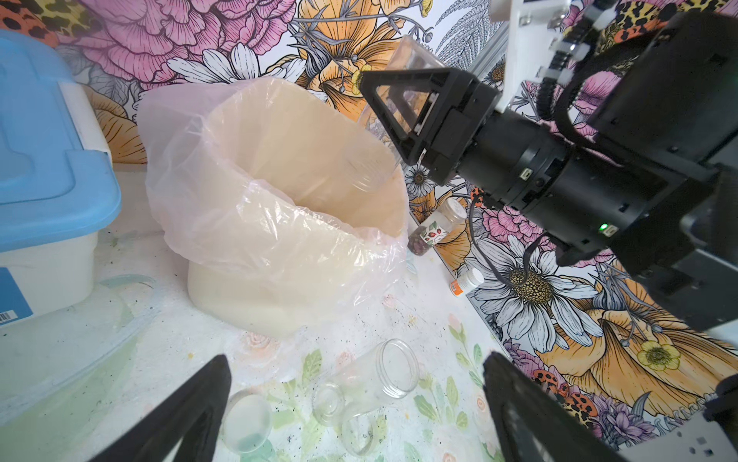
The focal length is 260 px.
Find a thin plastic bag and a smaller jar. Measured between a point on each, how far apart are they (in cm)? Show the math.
Thin plastic bag: at (290, 243), depth ≈ 20.9 cm
Smaller jar: at (470, 280), depth ≈ 68.3 cm
Difference across the image ≈ 36.7 cm
Depth difference = 68.3 - 20.9 = 47.4 cm
Total distance = √(difference across the image² + depth difference²) = √(36.7² + 47.4²) = 59.9 cm
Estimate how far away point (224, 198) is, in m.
0.19
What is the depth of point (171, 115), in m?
0.20
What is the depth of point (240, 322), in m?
0.36
